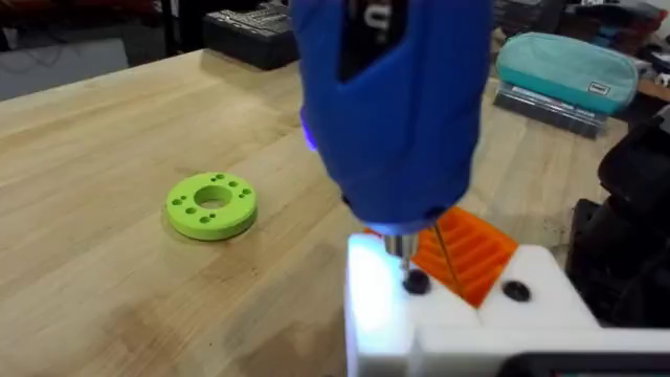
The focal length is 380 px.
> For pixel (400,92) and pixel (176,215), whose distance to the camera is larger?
Pixel (176,215)
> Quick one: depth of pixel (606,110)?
About 67.7 centimeters
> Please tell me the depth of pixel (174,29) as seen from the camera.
About 266.0 centimeters
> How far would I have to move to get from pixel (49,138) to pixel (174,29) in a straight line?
About 256.3 centimeters
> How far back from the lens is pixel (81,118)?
About 49.9 centimeters
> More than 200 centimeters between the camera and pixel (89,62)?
No
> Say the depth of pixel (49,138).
About 45.8 centimeters
